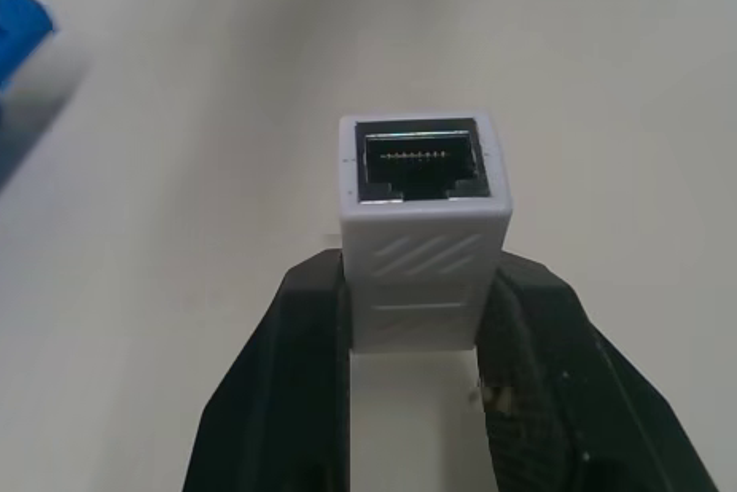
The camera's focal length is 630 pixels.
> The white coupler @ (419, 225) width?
2.0cm.
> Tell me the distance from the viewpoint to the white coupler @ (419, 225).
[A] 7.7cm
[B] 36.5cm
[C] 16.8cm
A
